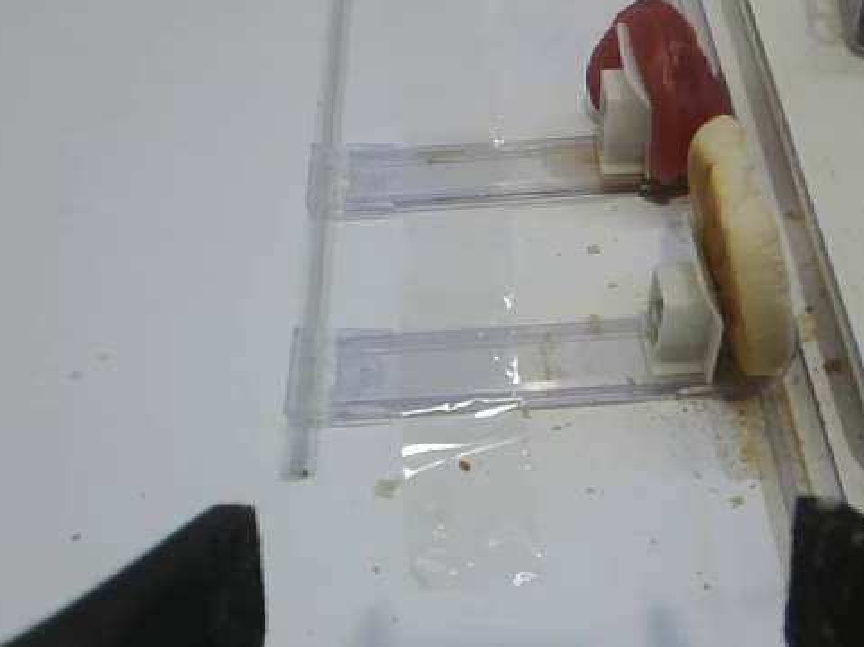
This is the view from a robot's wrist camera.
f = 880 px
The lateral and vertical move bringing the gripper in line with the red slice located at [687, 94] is 6.5 cm right and 4.2 cm up.
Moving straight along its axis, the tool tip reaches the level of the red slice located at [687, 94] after 24.2 cm.
